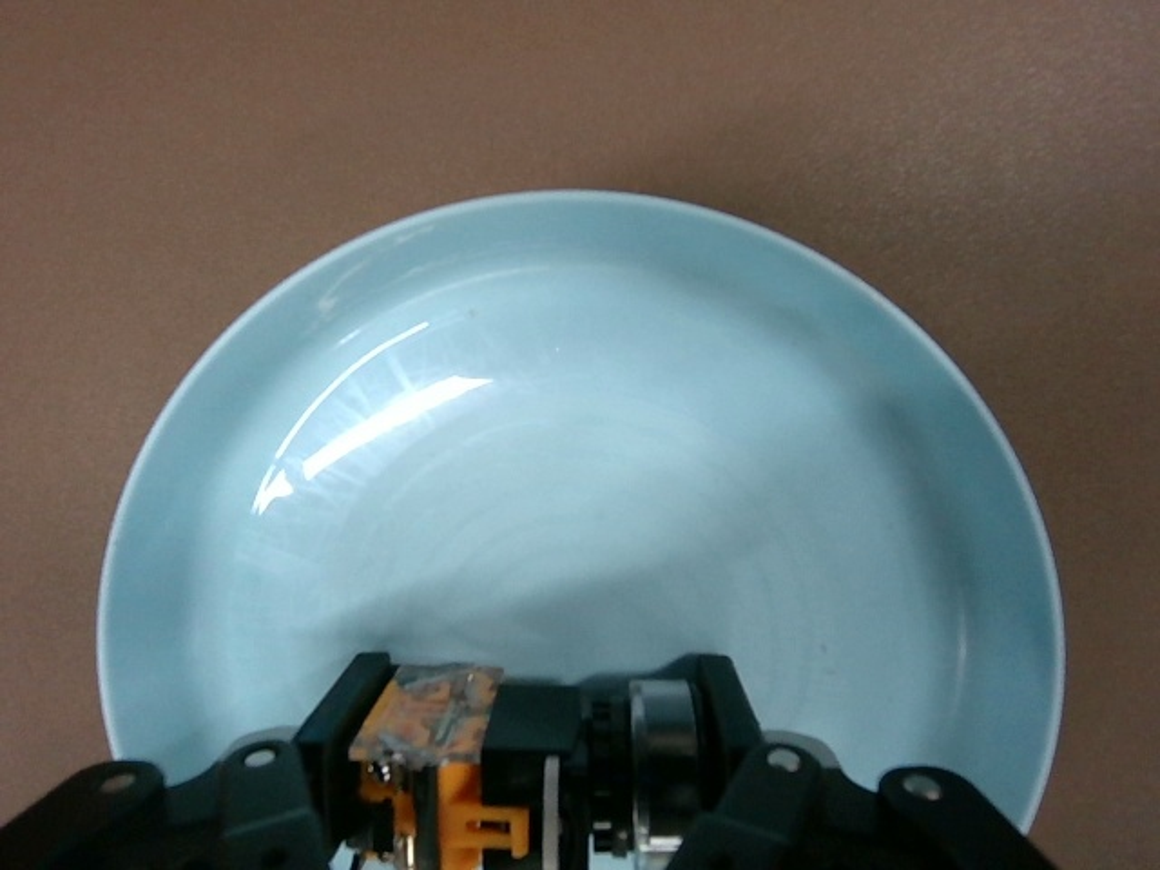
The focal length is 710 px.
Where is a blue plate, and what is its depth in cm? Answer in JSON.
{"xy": [570, 435], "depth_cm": 14.4}
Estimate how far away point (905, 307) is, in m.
0.144
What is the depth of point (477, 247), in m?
0.130
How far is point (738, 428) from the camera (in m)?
0.142
